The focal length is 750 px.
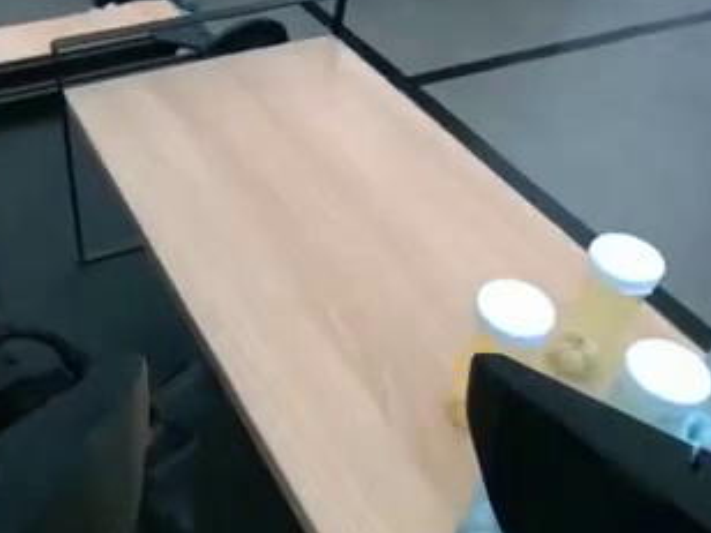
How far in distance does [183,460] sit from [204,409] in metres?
0.023

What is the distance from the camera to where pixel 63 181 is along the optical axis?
1.982 feet

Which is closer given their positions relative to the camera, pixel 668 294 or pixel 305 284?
pixel 305 284

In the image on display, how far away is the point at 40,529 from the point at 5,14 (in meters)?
2.857

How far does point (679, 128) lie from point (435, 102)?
2.453 ft

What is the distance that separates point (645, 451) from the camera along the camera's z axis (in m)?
0.079

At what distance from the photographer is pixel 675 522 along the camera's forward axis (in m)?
0.069

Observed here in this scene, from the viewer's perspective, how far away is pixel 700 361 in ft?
0.852

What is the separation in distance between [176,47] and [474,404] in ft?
2.347

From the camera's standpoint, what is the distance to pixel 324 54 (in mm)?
510

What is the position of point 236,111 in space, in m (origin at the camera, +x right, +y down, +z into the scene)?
(-0.073, -0.094, 0.446)

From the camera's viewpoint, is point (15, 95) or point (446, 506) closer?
point (446, 506)

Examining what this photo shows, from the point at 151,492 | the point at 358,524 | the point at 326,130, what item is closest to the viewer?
the point at 358,524

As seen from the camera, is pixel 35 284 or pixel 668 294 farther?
pixel 668 294

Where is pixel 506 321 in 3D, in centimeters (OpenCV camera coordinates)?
(4.9, 1.8, 26.3)

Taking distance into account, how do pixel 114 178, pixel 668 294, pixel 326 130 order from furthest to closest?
1. pixel 668 294
2. pixel 326 130
3. pixel 114 178

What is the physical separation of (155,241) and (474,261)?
15.5 centimetres

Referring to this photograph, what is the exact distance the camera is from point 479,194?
16.35 inches

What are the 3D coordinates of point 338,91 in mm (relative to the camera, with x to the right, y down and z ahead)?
(-13, -111, 477)

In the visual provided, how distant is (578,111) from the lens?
248.0cm

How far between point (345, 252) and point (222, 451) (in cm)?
15.7

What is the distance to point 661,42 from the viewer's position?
114.57 inches

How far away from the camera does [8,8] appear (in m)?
2.510
